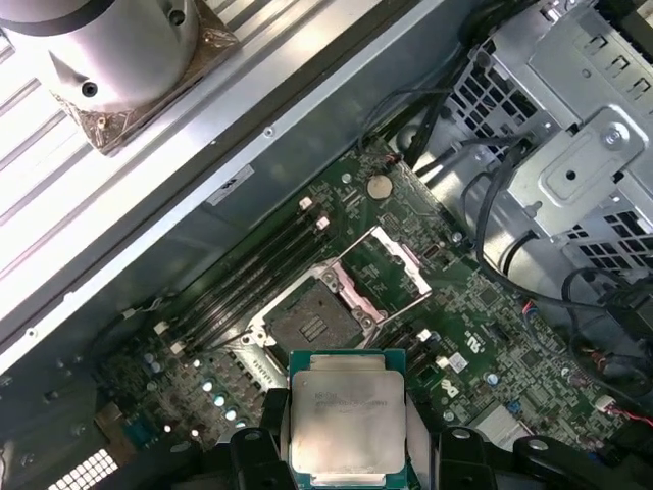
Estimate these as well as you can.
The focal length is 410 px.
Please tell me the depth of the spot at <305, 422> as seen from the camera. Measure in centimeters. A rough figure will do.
15

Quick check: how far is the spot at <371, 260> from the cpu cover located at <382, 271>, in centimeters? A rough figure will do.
1

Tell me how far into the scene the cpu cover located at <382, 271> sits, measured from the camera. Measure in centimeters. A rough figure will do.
32

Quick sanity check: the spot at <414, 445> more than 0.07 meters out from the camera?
yes

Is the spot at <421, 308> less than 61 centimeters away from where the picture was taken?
yes

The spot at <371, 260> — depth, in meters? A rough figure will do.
0.32

